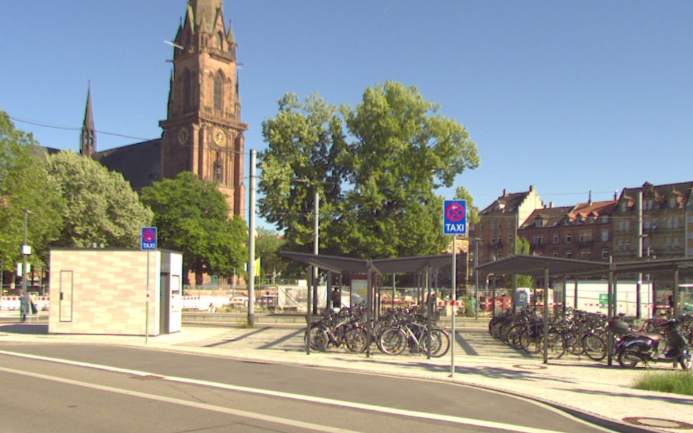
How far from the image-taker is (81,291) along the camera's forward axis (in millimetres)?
21879

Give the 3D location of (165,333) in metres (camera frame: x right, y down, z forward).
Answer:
(-6.32, 3.96, 22.95)

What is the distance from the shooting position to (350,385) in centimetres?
1110

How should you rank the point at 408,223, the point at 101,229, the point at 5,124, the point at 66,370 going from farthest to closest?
the point at 101,229, the point at 5,124, the point at 408,223, the point at 66,370

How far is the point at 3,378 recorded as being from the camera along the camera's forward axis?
11.3 meters

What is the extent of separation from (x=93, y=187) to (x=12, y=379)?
66733mm

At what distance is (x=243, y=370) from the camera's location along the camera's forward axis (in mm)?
13226

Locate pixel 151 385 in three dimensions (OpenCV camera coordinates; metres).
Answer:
(-3.26, 2.75, 10.94)

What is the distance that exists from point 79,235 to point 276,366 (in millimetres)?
61894

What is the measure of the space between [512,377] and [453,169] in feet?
161

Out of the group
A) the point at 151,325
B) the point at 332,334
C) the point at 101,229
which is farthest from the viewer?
the point at 101,229

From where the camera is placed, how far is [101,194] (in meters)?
73.1

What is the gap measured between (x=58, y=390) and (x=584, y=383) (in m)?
9.31

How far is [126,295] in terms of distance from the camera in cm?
2176

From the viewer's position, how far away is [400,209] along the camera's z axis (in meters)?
64.6

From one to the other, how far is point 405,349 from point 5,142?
58033mm

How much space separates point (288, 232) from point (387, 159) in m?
11.7

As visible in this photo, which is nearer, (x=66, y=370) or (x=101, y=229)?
(x=66, y=370)

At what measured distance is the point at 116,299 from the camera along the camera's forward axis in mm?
21780

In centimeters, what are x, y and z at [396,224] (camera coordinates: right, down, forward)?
(493, 77, 6749)

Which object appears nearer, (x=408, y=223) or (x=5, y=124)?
(x=408, y=223)

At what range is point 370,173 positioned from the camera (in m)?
59.5

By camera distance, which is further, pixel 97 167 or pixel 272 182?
pixel 97 167
